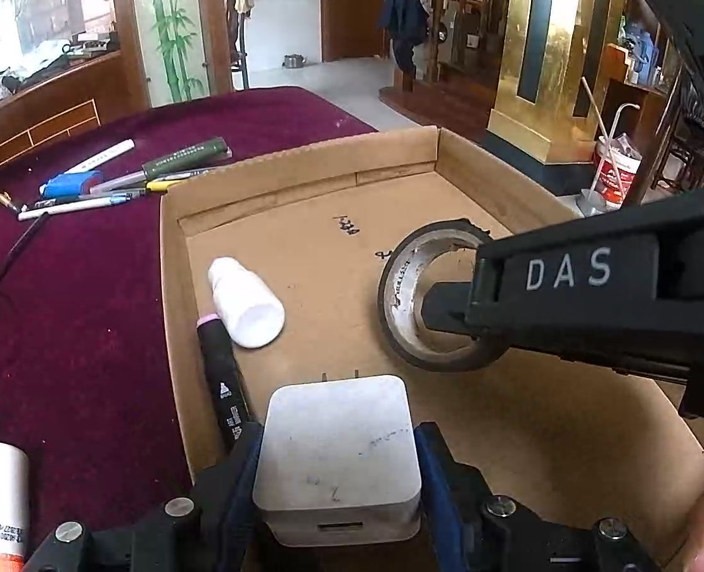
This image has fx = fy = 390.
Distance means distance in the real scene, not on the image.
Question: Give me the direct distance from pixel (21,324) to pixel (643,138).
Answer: It's about 105.9 inches.

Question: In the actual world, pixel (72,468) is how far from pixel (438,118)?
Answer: About 109.2 inches.

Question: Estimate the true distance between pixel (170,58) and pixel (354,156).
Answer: Roughly 43.0 inches in a straight line.

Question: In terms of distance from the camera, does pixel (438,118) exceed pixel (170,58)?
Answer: Yep.

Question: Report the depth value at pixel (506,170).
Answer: Its depth is about 8.9 inches.

